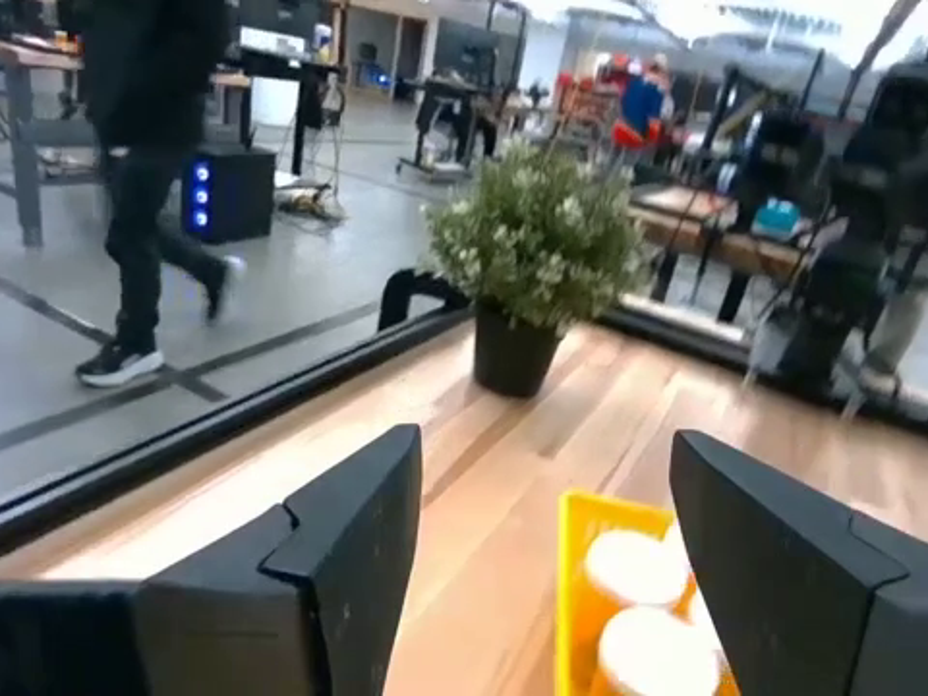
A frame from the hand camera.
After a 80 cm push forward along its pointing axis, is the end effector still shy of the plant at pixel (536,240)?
No
